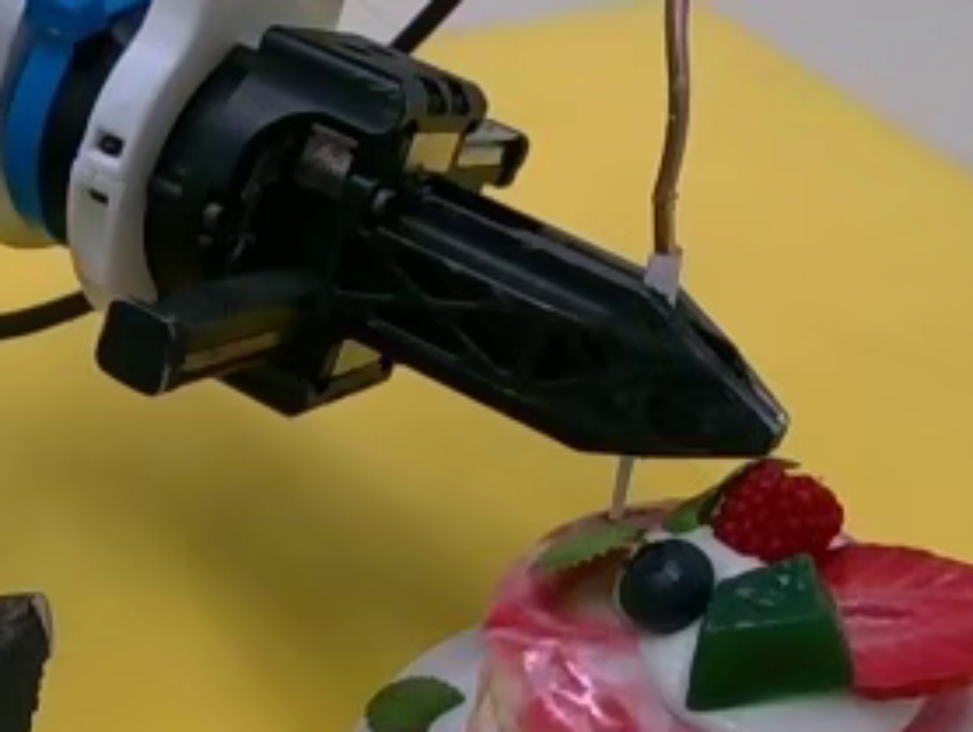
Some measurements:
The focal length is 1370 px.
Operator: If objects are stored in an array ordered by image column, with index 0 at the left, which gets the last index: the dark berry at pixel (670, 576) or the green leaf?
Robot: the dark berry
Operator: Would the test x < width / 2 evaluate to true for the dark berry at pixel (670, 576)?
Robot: no
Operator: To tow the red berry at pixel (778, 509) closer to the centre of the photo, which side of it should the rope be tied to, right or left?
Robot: left
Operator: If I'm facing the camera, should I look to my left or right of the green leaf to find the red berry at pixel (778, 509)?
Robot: left
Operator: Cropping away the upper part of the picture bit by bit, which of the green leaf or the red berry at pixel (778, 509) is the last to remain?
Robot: the green leaf
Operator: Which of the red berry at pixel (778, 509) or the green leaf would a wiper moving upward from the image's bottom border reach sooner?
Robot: the green leaf
